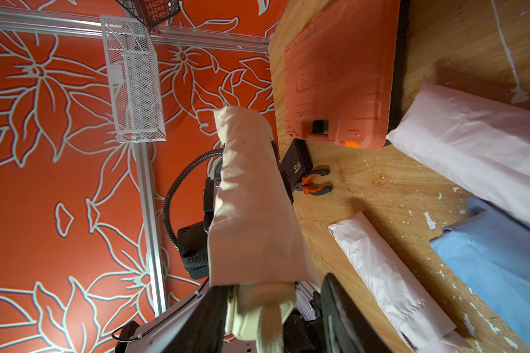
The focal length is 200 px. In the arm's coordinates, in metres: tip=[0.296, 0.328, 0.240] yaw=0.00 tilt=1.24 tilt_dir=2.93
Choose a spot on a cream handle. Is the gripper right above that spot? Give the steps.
Cream handle: at (264, 318)
Going straight down, the gripper lands at: (499, 221)
Error right in the picture ≈ 0.012 m, ignoring height (the point only appears left of the landing spot because of the viewpoint)
Error up in the picture ≈ -0.002 m
Picture right, in the arm's axes = (cos(yaw), sin(yaw)) = (cos(0.00), sin(0.00)) = (1.000, 0.000)
Picture up, in the arm's axes = (-sin(yaw), cos(yaw)) = (0.000, 1.000)
Move = error right * picture right + error up * picture up = 0.012 * (1.000, 0.000) + (-0.002) * (0.000, 1.000) = (0.012, -0.002) m
New position = tip + move = (0.296, 0.328) + (0.012, -0.002) = (0.308, 0.326) m
Length of the move = sqrt(0.012^2 + (-0.002)^2) = 0.012 m
Lined up (within 0.02 m)? 0.012 < 0.02, so yes
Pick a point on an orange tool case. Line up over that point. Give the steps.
Orange tool case: at (336, 76)
Going straight down, the gripper lands at: (499, 221)
Error right in the picture ≈ -0.200 m
Error up in the picture ≈ 0.126 m
Picture right, in the arm's axes = (cos(yaw), sin(yaw)) = (cos(0.00), sin(0.00)) = (1.000, 0.000)
Picture up, in the arm's axes = (-sin(yaw), cos(yaw)) = (0.000, 1.000)
Move = error right * picture right + error up * picture up = -0.200 * (1.000, 0.000) + 0.126 * (0.000, 1.000) = (-0.200, 0.126) m
New position = tip + move = (0.296, 0.328) + (-0.200, 0.126) = (0.096, 0.454) m
Length of the move = sqrt((-0.200)^2 + 0.126^2) = 0.236 m
Lined up already (within 0.02 m)? 0.236 >= 0.02, so no
